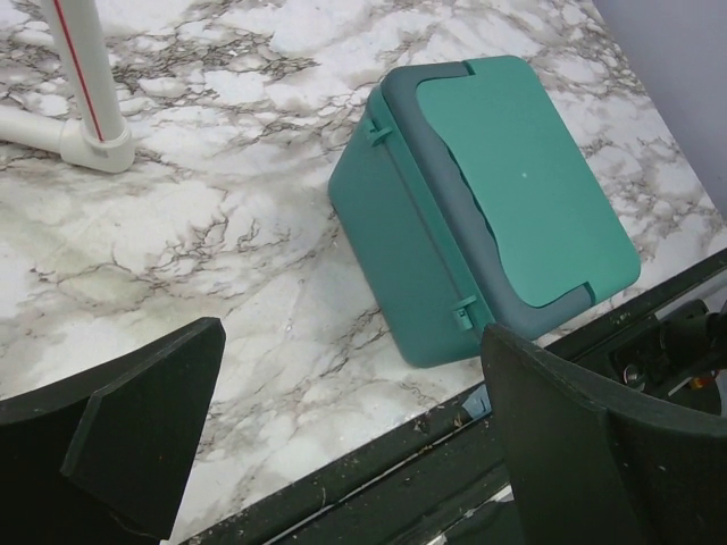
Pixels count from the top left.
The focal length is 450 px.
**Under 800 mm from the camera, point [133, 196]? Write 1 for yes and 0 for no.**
1

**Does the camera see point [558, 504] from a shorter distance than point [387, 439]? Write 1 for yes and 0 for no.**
1

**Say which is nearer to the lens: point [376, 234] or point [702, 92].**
point [376, 234]

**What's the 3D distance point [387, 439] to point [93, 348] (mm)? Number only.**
243

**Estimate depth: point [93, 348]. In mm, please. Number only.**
322

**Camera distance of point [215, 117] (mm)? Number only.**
418

